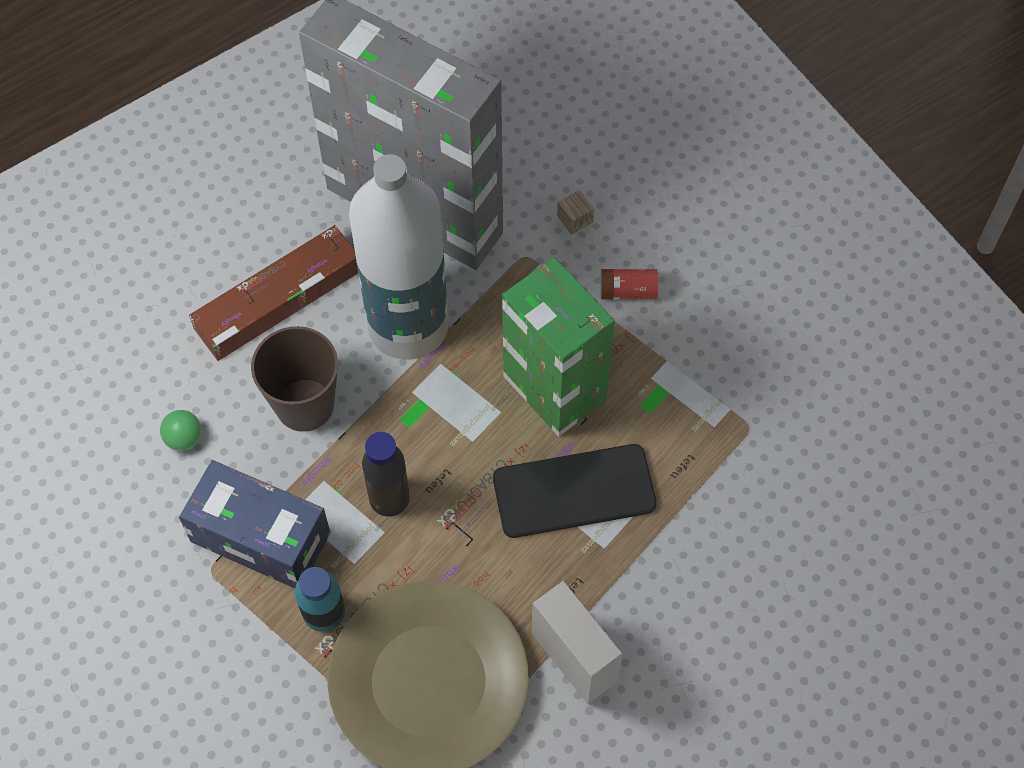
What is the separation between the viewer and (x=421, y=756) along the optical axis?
1.698 m

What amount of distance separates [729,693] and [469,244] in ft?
1.795

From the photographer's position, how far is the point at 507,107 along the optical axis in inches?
80.12

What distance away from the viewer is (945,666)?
1.749 m

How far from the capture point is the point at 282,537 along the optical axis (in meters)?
1.731

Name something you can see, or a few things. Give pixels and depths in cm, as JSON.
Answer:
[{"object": "bottle", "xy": [385, 475], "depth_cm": 172.6}, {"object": "battery", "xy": [629, 284], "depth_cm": 190.0}]

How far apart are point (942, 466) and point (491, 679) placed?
522 mm

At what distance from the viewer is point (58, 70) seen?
3.050 meters

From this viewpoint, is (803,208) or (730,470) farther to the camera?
(803,208)

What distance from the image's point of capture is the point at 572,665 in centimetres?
168.6

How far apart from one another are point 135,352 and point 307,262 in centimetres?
20.8

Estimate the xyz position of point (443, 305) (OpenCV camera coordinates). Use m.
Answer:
(-0.072, -0.082, 1.845)

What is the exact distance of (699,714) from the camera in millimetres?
1729

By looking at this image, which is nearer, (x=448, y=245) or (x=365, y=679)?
(x=365, y=679)

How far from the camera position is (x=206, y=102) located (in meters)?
2.039

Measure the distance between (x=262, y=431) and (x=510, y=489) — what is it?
0.887 ft

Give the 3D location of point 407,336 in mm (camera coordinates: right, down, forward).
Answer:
(-109, -50, 1845)

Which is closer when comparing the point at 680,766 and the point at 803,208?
the point at 680,766
